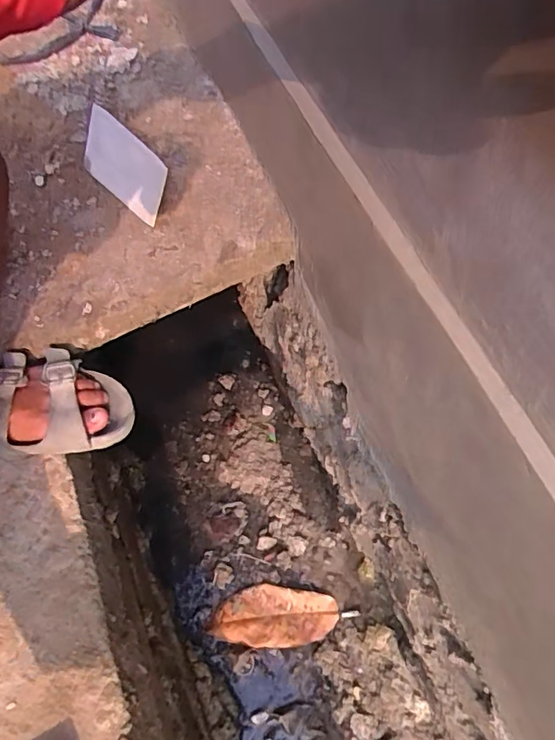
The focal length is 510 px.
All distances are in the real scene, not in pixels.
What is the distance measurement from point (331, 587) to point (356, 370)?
1.599ft

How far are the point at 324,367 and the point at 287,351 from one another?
0.422 feet

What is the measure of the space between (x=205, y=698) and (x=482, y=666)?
45.5cm

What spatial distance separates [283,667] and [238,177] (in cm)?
74.1

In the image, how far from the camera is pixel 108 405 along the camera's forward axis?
0.58 metres

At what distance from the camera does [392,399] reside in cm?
49.5

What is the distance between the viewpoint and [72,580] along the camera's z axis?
0.52 meters

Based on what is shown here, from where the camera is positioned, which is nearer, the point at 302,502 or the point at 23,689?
the point at 23,689

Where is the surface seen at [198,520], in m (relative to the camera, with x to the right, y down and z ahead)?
(-0.140, 0.267, 0.913)

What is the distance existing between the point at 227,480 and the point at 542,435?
0.68m

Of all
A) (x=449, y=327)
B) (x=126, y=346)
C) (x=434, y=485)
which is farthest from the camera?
(x=126, y=346)

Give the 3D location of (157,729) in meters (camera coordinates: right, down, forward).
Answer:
(-0.124, 0.371, 0.529)

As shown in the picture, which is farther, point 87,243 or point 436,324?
point 87,243

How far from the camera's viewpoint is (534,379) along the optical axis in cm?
33.7

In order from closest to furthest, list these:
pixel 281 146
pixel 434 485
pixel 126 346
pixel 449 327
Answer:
pixel 449 327
pixel 434 485
pixel 281 146
pixel 126 346

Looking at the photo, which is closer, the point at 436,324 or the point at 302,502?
the point at 436,324

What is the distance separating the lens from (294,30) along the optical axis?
0.48 m

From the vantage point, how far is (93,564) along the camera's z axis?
20.96 inches

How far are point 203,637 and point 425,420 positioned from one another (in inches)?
23.38

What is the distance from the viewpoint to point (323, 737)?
77.6 centimetres

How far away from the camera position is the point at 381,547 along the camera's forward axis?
2.209 ft

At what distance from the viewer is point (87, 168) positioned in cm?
68.2

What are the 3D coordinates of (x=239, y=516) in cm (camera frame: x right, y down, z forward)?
(-6.8, 26.1, 91.7)
